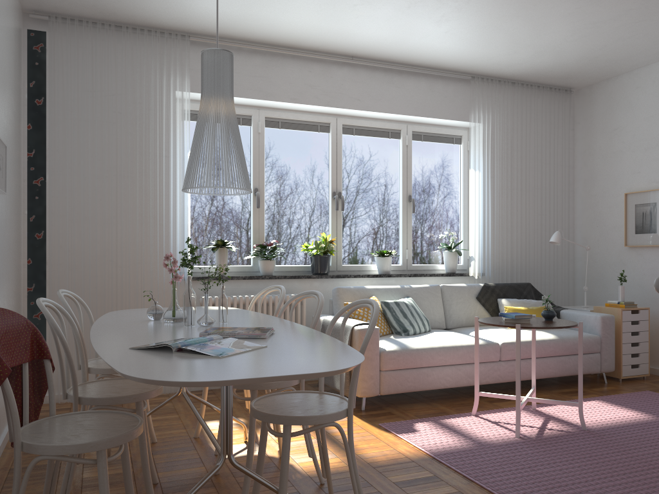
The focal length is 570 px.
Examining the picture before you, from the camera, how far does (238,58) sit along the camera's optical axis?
15.8ft

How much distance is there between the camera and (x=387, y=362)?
13.4 feet

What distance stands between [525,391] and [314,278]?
2.00 m

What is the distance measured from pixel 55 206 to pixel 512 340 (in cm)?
365

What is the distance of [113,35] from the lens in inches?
172

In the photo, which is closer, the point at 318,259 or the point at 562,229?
the point at 318,259

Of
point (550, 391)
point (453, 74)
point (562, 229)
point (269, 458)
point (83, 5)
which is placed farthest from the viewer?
point (562, 229)

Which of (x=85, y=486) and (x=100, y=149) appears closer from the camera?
(x=85, y=486)

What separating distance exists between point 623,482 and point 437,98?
3.87 meters

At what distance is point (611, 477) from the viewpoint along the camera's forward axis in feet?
9.21

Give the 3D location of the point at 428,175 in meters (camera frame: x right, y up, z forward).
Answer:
(1.01, 0.83, 5.82)

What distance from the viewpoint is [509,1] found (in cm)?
404

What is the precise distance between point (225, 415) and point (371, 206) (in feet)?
12.3

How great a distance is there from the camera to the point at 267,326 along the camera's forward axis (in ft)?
8.71

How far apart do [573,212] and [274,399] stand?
16.2 ft

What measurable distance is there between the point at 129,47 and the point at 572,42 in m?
3.63

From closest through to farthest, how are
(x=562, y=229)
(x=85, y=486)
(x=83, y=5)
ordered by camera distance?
(x=85, y=486) < (x=83, y=5) < (x=562, y=229)

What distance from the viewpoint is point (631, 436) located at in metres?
3.44

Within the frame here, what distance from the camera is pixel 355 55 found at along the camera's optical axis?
5130 mm

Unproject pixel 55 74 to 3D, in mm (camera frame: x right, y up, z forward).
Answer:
(-2036, 1351, 4232)

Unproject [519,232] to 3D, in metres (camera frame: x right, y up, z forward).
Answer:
(1.95, 0.25, 5.85)

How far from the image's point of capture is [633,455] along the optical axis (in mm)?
3119

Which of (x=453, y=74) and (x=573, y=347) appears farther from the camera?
(x=453, y=74)
